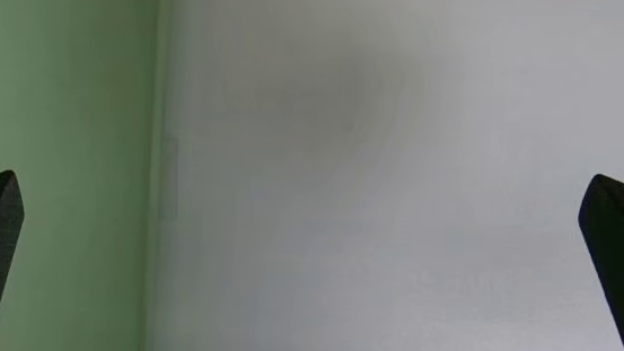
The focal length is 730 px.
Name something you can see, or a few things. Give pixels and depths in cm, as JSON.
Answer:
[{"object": "worktop", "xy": [411, 159], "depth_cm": 26.6}]

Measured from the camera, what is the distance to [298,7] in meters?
0.271

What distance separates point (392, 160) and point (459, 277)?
0.156ft

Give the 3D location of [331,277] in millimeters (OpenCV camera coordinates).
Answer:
(6, 37, 267)

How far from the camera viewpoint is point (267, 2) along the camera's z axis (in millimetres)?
271

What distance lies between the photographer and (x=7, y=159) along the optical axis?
274 millimetres

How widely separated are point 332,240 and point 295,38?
2.93 inches

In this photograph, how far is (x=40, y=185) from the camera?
0.273 meters

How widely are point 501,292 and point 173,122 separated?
133mm

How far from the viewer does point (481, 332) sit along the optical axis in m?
0.263

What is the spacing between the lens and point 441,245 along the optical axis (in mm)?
265

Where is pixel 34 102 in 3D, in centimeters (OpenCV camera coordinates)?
(-10.7, -2.8, 27.4)

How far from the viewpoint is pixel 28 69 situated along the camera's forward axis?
0.275m

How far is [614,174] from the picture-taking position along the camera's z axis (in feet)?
0.860

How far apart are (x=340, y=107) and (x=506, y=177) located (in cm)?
6.3
